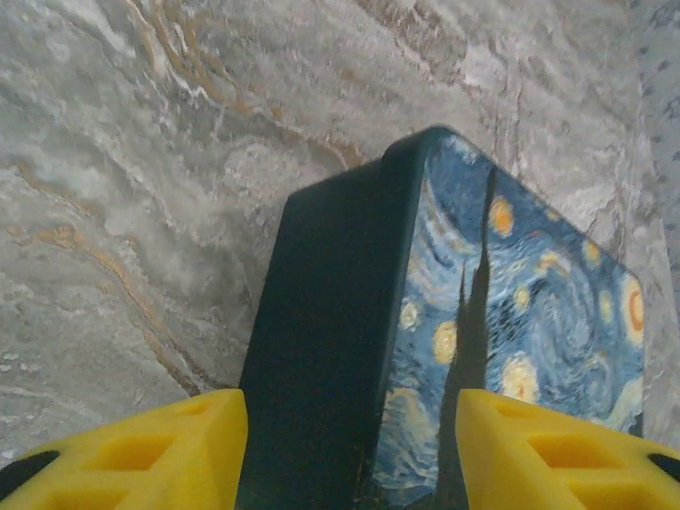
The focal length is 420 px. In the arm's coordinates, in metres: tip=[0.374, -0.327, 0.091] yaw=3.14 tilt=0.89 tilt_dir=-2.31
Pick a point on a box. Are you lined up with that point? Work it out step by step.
Box: at (319, 319)
Where the gripper would land, going straight down: (344, 410)
Error right in the image ≈ 0.010 m (measured parallel to the ground, though from here the point appears left of the landing spot)
Error up in the image ≈ 0.021 m
Image right, in the arm's axes = (cos(yaw), sin(yaw)) = (cos(3.14), sin(3.14)) = (-1.000, 0.002)
Image up, in the arm's axes = (-sin(yaw), cos(yaw)) = (-0.002, -1.000)
Move = error right × image right + error up × image up = 0.010 × (-1.000, 0.002) + 0.021 × (-0.002, -1.000) = (-0.010, -0.021) m
Target = tip + move = (0.374, -0.327) + (-0.010, -0.021) = (0.364, -0.348) m
Distance to move = √((-0.010)² + (-0.021)²) = 0.023 m
Lined up (within 0.02 m)? 0.023 ≥ 0.02, so no
